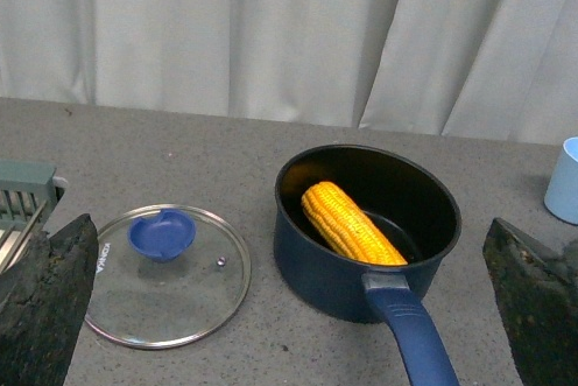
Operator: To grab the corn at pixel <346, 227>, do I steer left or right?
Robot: Right.
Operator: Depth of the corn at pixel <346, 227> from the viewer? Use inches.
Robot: Approx. 17.2 inches.
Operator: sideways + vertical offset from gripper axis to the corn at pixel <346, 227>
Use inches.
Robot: Right 3.4 inches and down 8.6 inches.
